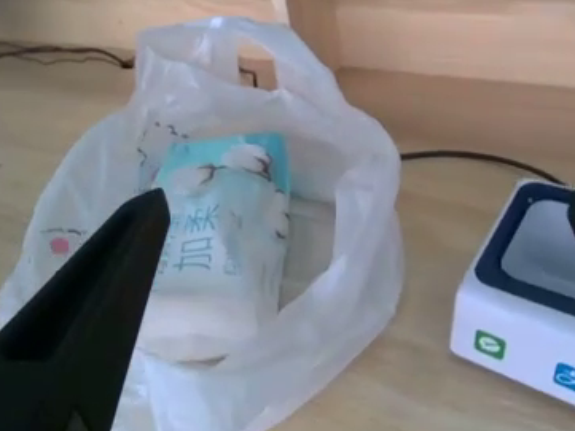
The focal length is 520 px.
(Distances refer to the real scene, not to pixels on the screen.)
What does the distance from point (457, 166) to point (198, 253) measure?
0.26m

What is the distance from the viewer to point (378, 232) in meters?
0.30

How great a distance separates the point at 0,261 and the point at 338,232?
1.131ft

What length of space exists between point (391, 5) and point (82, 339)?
0.58m

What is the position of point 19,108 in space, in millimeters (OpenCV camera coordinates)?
(-389, -156, 807)

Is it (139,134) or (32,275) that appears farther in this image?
(139,134)

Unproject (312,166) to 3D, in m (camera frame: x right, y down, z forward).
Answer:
(0.024, -0.042, 0.451)

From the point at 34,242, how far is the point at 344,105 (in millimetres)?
235

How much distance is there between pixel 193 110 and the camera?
47.1cm

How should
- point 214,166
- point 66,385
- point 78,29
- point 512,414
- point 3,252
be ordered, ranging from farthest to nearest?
point 78,29 → point 3,252 → point 214,166 → point 512,414 → point 66,385

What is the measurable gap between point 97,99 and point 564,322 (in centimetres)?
70.2

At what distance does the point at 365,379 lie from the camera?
0.32m

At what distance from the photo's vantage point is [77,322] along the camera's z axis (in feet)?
0.28

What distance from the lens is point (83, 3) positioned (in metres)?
0.88

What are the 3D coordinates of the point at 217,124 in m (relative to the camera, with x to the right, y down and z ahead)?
(-0.061, -0.081, 0.478)

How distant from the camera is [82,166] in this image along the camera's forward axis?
40.5cm

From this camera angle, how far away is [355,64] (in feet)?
2.13

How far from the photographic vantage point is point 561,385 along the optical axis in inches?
10.60

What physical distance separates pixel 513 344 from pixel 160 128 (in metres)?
0.34

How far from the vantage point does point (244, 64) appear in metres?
0.49

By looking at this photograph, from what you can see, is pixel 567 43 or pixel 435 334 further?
pixel 567 43

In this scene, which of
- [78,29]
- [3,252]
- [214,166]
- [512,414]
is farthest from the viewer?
[78,29]

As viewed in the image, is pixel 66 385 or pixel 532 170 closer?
pixel 66 385
